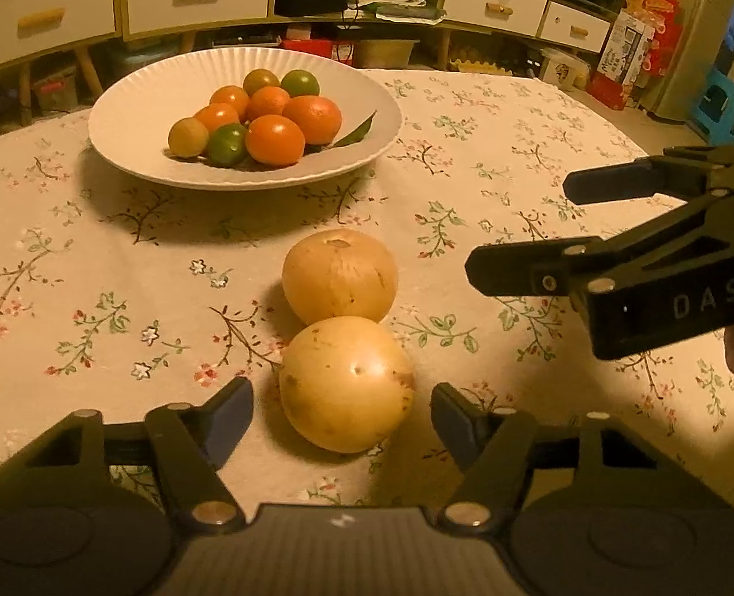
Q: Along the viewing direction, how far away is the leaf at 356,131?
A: 26.1 cm
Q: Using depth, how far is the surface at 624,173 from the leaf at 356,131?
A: 16.4 cm
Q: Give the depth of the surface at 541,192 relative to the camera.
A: 31.2 cm
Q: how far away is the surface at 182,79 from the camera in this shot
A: 28.6 cm
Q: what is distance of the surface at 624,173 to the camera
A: 18.5 cm
